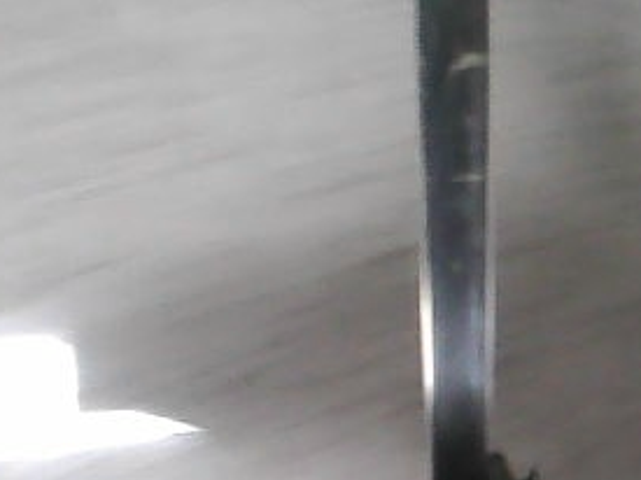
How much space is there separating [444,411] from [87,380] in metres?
0.07

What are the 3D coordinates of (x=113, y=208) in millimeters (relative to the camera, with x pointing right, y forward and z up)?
(-29, 165, 4)

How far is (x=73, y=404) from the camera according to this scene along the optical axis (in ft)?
0.56

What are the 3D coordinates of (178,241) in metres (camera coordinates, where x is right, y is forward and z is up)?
(-0.020, 0.165, 0.000)

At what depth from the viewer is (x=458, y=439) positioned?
11.6 centimetres

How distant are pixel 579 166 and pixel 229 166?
49 millimetres

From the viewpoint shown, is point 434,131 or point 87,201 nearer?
point 434,131

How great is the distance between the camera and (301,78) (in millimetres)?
161

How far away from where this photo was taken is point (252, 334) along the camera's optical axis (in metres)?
0.17

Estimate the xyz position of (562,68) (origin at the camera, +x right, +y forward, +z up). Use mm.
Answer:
(34, 158, 24)

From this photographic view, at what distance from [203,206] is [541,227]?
4.8cm

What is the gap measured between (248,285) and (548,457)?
51mm

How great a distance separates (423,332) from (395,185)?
0.02 m

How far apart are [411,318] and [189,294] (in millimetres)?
32

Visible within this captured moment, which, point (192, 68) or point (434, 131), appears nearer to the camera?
point (434, 131)

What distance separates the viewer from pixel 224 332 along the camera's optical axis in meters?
0.17

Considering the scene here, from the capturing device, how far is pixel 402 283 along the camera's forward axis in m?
0.16

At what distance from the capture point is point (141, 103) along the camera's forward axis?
0.16 meters

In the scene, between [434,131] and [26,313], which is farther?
[26,313]

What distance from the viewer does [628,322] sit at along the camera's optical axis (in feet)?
0.53

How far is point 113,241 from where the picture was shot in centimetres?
16.6
